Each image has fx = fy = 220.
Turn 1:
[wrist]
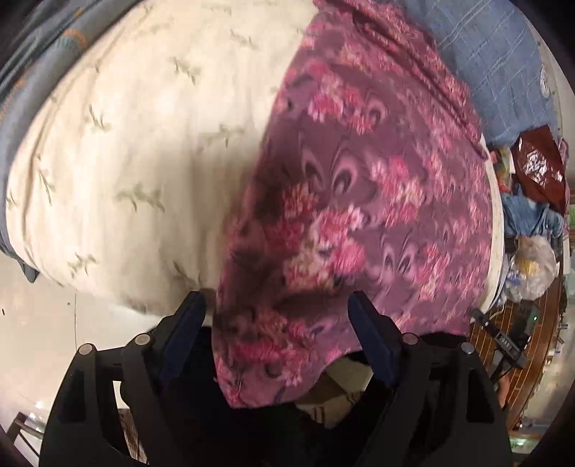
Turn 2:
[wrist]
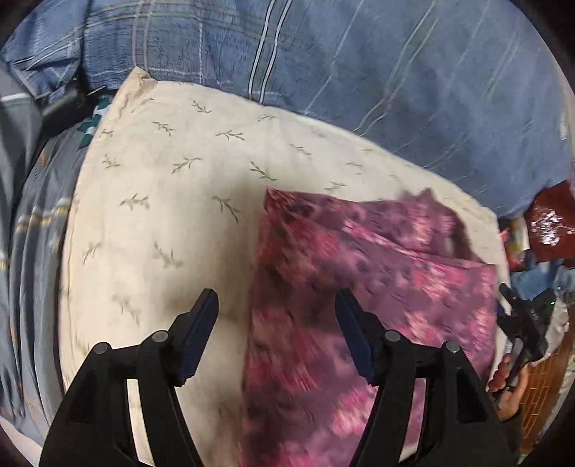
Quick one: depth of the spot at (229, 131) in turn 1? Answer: 113mm from the camera.
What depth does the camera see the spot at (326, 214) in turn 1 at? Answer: The depth is 137mm.
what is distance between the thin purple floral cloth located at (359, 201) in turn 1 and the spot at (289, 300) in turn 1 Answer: Estimated: 82mm.
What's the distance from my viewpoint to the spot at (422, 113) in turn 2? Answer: Roughly 195mm from the viewpoint.
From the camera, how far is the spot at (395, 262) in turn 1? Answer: Its depth is about 165mm.
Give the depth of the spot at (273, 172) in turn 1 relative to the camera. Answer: Its depth is about 124mm.
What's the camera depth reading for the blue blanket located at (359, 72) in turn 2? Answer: Maybe 163mm.
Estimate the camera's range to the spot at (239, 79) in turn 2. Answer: 172mm from the camera.
